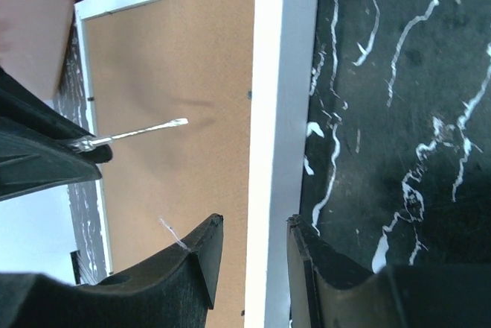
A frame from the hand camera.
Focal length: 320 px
Estimate how far the brown fibreboard backing sits to the left or right of the gripper tips. Give it in cm. Answer in JSON. Use signs: + is right.
Answer: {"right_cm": -6.4}
how much further forward from the fingertips to the white frame bar near (283, 16)
Give it in cm. Answer in JSON.
Answer: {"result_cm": 7.2}
How far away along the pointing direction is the brown fibreboard backing from the gripper fingertips (cm)? Answer in JSON.
Answer: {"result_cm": 14.6}
For the white frame bar near (283, 16), what's the left/right correction for the gripper (cm)? Answer in JSON. Count right as positive.
Answer: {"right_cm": 1.5}
